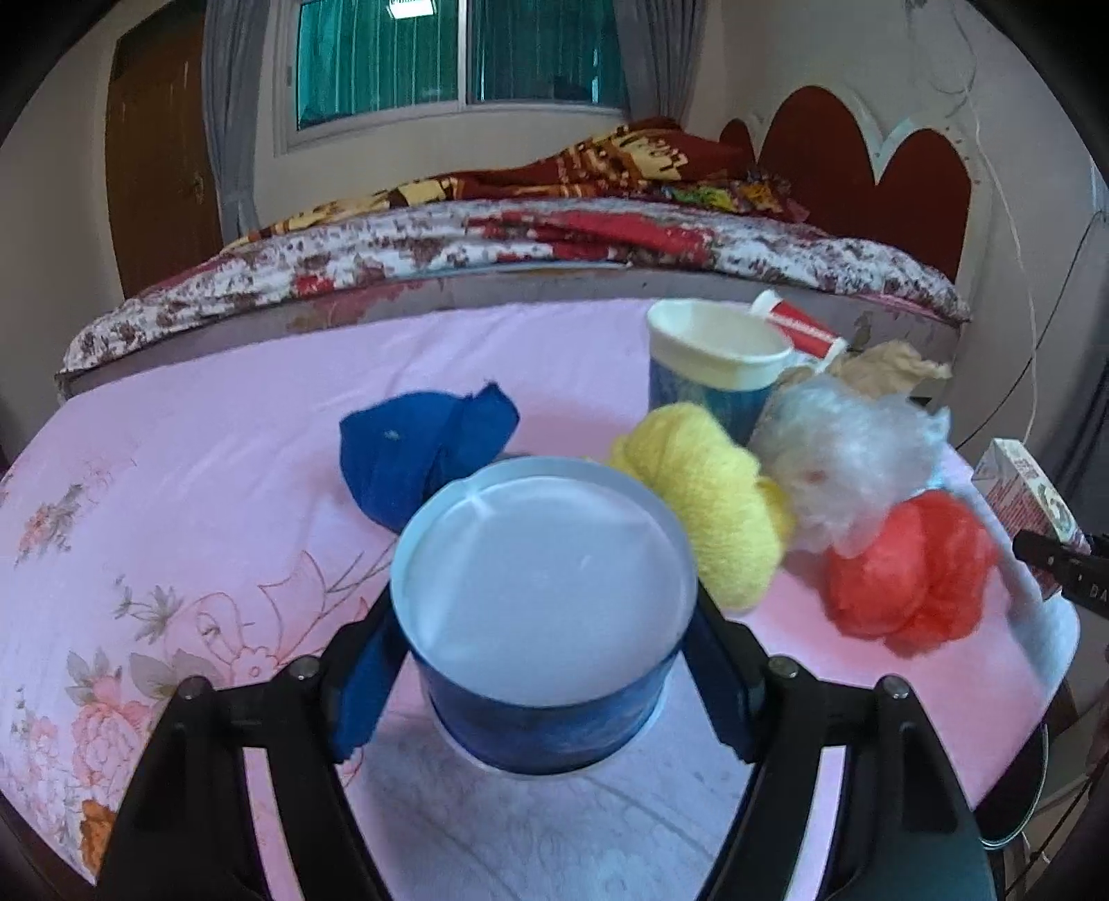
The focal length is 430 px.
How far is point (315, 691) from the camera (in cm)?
6.5
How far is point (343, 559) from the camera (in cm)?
18.1
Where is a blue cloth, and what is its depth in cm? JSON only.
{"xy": [402, 448], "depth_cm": 17.4}
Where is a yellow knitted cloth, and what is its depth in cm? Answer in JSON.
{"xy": [737, 518], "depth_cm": 12.6}
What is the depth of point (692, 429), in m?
0.14
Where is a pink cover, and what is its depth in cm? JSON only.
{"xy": [182, 527], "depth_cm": 19.0}
